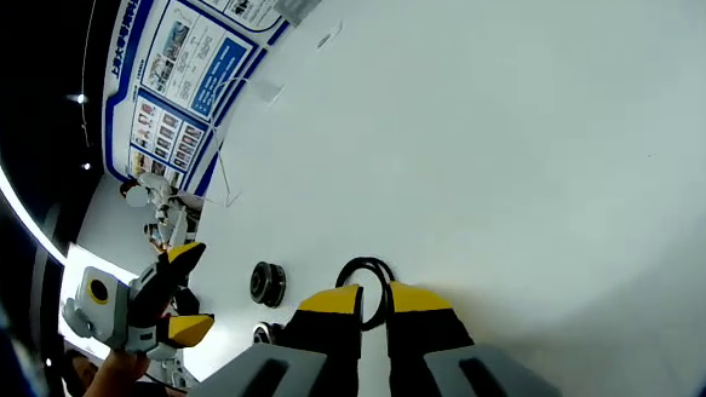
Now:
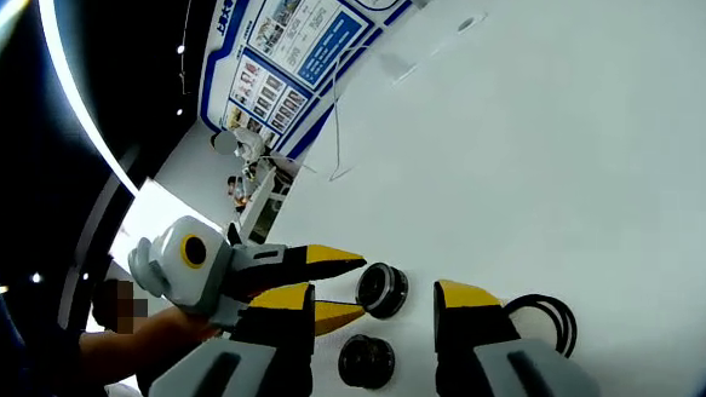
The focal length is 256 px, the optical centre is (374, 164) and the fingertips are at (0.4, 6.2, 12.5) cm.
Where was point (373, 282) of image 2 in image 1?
[257, 278]
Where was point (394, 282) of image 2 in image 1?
[271, 275]
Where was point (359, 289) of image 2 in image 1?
[250, 287]
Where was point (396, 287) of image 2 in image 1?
[274, 278]
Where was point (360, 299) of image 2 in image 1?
[253, 294]
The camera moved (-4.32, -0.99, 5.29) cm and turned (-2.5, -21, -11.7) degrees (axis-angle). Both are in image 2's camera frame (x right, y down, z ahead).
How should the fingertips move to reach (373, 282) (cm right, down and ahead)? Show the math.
Match in image 1: (257, 278)
Lens distortion: too large to triangulate
Depth ~ 17.5 cm
Right of the camera ~ -0.1 cm
Down from the camera ~ 8.8 cm
Offset = (right, down, depth) - fingertips = (-0.1, 8.8, 17.5) - (0.4, 6.2, 12.5) = (-0.5, 2.6, 5.0) cm
Between the fingers? no
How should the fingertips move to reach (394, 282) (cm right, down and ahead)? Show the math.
Match in image 1: (271, 275)
Lens distortion: too large to triangulate
Depth ~ 16.7 cm
Right of the camera ~ 1.4 cm
Down from the camera ~ 8.4 cm
Offset = (right, down, depth) - fingertips = (1.4, 8.4, 16.7) - (0.4, 6.2, 12.5) = (1.0, 2.2, 4.2) cm
Between the fingers? no
